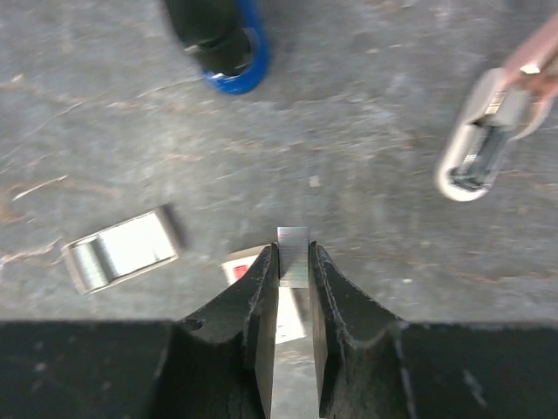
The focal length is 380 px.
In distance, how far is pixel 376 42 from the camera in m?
0.192

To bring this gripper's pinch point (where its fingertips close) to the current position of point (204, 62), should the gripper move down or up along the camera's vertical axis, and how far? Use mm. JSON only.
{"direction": "up", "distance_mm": 76}

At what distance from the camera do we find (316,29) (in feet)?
0.632

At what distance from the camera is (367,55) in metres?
0.193

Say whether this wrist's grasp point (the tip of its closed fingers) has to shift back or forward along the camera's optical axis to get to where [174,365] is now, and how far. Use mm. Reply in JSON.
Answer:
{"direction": "back", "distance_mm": 114}

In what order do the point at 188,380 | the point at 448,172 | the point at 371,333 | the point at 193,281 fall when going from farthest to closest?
the point at 193,281, the point at 448,172, the point at 371,333, the point at 188,380

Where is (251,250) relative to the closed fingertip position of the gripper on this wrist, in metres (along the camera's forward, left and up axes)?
(0.061, 0.021, -0.006)

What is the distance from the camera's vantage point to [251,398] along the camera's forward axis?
0.211 feet

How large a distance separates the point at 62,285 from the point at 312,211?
0.512ft

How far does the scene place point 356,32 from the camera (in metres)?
0.192

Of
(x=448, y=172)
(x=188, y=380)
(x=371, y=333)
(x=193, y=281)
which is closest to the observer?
(x=188, y=380)

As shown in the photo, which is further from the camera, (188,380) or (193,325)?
(193,325)

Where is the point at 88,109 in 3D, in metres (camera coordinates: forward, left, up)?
(0.209, 0.103, 0.054)

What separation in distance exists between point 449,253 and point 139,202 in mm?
180

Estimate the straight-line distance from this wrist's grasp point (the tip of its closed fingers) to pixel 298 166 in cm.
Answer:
7.1

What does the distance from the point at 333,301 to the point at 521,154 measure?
17.0 cm

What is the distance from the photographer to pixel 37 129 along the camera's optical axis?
213 millimetres

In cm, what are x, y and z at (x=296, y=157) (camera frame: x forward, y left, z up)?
(20.6, -1.0, 2.8)

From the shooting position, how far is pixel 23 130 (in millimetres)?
214

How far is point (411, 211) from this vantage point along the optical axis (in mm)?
208

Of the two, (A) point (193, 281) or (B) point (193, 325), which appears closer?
(B) point (193, 325)

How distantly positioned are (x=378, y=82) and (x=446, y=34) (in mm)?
42

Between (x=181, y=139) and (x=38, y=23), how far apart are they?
0.306ft

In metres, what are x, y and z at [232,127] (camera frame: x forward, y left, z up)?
(0.205, 0.025, 0.044)

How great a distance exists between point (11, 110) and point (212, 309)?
197 mm

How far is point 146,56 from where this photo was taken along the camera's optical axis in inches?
7.92

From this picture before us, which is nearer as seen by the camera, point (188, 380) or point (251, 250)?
point (188, 380)
